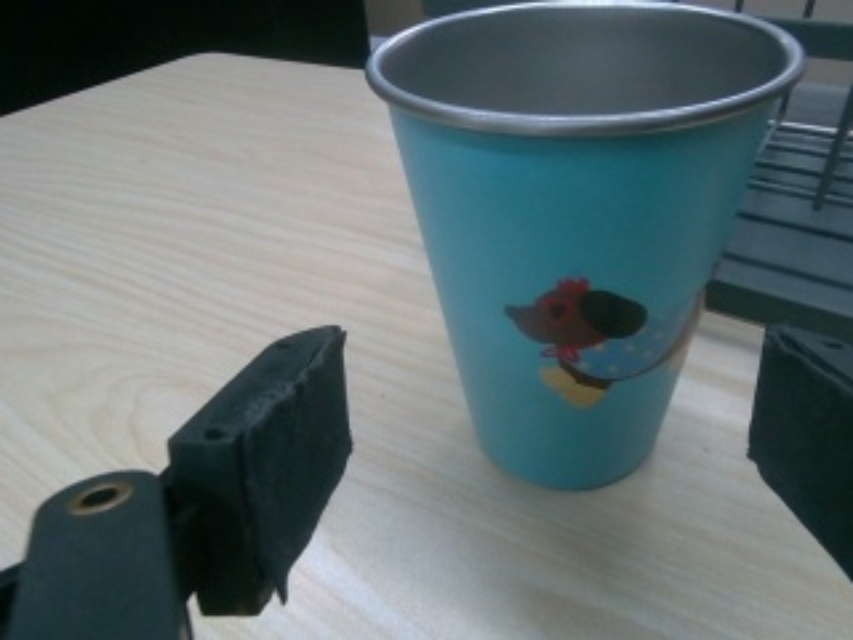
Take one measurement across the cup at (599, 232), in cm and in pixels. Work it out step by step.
True size ≈ 6.9 cm
Endpoints: (401, 155), (709, 275)
Size in pixels = √((709 - 401)² + (275 - 155)²) = 331 px
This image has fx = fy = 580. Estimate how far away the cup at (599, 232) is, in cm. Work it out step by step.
Depth = focal length · true size / size in pixels = 580 · 6.9 / 331 = 12.1 cm
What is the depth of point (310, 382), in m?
0.080
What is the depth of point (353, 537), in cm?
16.1
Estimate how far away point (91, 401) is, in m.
0.207
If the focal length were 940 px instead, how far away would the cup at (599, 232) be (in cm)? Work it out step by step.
Depth = focal length · true size / size in pixels = 940 · 6.9 / 331 = 19.6 cm
